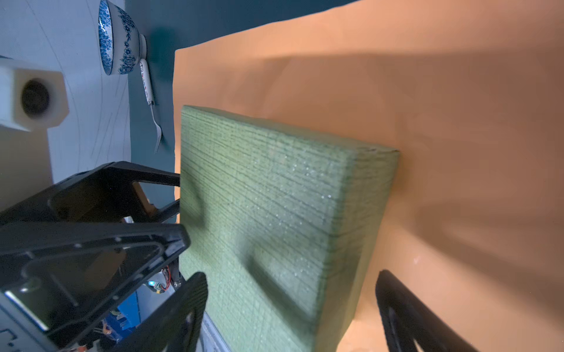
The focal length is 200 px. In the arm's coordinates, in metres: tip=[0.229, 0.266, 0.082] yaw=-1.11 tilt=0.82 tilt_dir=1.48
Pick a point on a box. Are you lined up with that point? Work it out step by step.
Box: at (268, 188)
Going straight down, the gripper lands at: (288, 281)
Offset right in the image ≈ -0.012 m
Offset up in the image ≈ 0.042 m
Image right, in the arm's axes = (cos(yaw), sin(yaw)) = (cos(-1.11), sin(-1.11)) = (0.445, -0.896)
Image up, in the arm's axes = (-sin(yaw), cos(yaw)) = (0.896, 0.445)
Move = offset right × image right + offset up × image up = -0.012 × (0.445, -0.896) + 0.042 × (0.896, 0.445) = (0.032, 0.029) m
Target = tip + move = (0.229, 0.266) + (0.032, 0.029) = (0.261, 0.295) m
Length of the move = √(0.032² + 0.029²) = 0.043 m
Lined up (within 0.02 m)? 0.043 ≥ 0.02, so no
